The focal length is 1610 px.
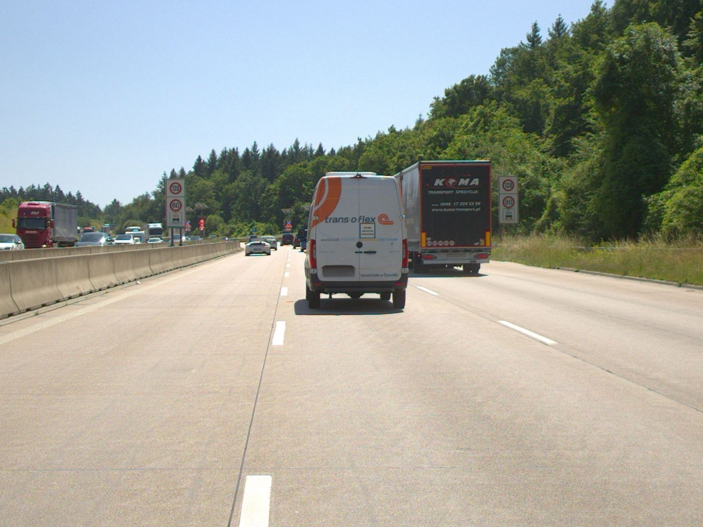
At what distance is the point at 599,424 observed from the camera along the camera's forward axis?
41.5ft

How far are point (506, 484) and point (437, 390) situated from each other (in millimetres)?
5526

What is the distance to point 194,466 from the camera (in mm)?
10412

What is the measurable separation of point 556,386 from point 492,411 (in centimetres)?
225

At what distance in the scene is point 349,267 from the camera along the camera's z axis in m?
29.6

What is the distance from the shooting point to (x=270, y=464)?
10.4m

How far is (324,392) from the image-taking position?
49.5ft

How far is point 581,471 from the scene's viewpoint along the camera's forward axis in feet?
33.6

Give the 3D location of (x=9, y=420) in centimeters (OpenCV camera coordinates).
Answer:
(-274, 125, 1292)

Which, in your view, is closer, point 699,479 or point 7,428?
point 699,479

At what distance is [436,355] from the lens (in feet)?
64.8

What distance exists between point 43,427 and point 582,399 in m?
4.94

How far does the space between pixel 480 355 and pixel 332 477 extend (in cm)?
973

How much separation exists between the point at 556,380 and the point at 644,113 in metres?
58.4

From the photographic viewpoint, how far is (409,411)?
13.5 meters

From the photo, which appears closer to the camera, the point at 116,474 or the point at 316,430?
the point at 116,474

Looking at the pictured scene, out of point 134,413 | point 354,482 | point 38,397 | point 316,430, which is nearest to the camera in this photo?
point 354,482

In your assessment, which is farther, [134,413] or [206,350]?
[206,350]

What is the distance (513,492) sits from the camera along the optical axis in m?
9.39

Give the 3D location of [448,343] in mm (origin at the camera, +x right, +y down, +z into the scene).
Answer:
(1293, 1068, 21526)

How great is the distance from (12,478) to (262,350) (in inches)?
408

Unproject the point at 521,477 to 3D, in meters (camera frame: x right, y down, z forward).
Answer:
(1.05, 1.32, 9.97)

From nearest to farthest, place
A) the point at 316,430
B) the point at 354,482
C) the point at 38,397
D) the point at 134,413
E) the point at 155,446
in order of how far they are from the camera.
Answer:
1. the point at 354,482
2. the point at 155,446
3. the point at 316,430
4. the point at 134,413
5. the point at 38,397
